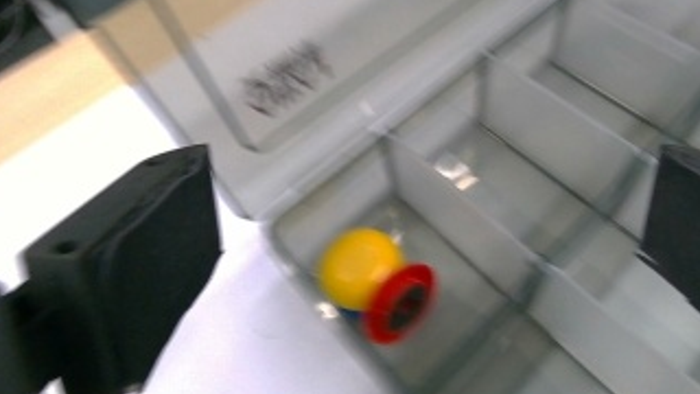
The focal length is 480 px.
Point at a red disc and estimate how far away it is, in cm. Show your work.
Location: (403, 298)
Endpoints: (368, 335), (433, 270)
Size in pixels = √((433 - 368)² + (335 - 270)²) = 92 px
True size ≈ 2.7 cm
Depth = focal length × true size / size in pixels = 480 × 2.7 / 92 = 14.1 cm
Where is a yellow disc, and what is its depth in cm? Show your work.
Location: (362, 259)
Endpoints: (330, 297), (384, 233)
Size in pixels = √((384 - 330)² + (297 - 233)²) = 84 px
True size ≈ 2.7 cm
Depth = focal length × true size / size in pixels = 480 × 2.7 / 84 = 15.4 cm
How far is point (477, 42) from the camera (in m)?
0.174
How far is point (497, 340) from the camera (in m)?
0.155
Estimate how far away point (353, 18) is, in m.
0.137
